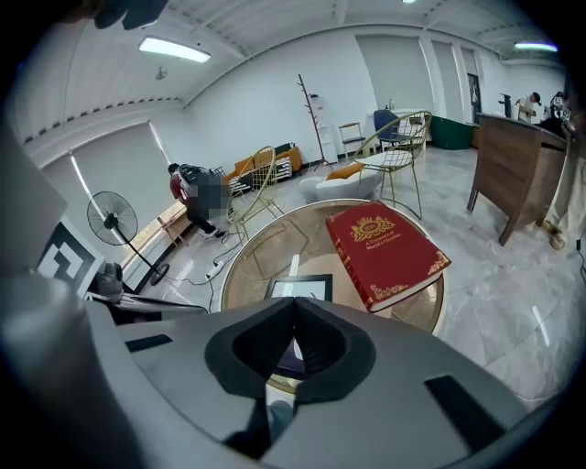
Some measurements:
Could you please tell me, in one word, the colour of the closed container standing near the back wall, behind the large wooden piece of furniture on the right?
Green
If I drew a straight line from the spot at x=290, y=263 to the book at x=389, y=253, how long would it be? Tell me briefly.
Close to 47.2 cm.
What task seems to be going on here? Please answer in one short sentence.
A gripper is being held over a round table with items on it, perhaps to pick one up.
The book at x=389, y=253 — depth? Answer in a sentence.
I'd estimate 23.3 cm.
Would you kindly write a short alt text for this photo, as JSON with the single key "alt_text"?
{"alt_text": "Fisheye view from a gripper over a round table in a bright room with chairs, a standing fan and people in the background."}
